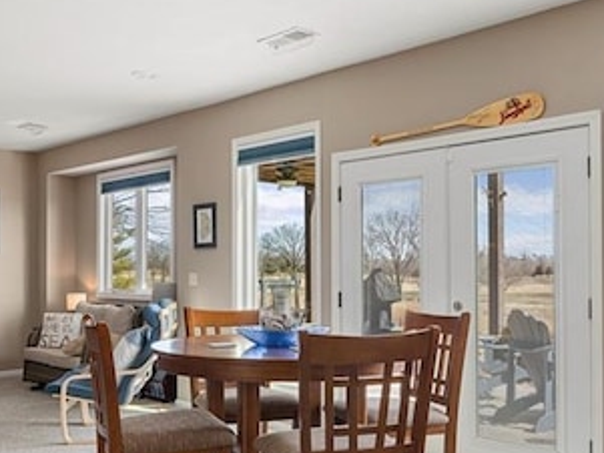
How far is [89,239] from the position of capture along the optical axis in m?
8.15

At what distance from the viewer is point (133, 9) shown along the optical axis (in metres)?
3.81

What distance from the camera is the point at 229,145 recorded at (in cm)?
575

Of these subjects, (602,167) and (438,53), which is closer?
(602,167)

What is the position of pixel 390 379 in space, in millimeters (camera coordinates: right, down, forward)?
(262, 457, 2138)

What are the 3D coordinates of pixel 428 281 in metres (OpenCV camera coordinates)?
(0.74, 0.33, 4.26)

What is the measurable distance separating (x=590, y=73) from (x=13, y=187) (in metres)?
6.45

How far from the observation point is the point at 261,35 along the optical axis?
13.8 feet

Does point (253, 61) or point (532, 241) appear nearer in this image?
point (532, 241)

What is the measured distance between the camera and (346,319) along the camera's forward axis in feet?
15.3

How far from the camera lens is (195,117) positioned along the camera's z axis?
613 cm

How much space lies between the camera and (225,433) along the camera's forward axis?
2.50 m

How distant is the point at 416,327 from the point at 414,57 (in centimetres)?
189

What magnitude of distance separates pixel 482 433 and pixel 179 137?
3620 millimetres

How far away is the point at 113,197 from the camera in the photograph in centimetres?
788

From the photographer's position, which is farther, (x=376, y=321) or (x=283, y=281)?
(x=283, y=281)

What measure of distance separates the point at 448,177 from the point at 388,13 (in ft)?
3.19

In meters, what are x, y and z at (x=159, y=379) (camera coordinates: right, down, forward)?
(-1.20, 1.29, 6.05)

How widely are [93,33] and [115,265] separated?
13.1 ft

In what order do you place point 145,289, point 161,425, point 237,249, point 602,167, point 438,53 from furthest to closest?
1. point 145,289
2. point 237,249
3. point 438,53
4. point 602,167
5. point 161,425

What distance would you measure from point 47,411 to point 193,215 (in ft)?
6.61

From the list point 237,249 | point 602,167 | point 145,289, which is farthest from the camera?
point 145,289

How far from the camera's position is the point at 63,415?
16.0 ft
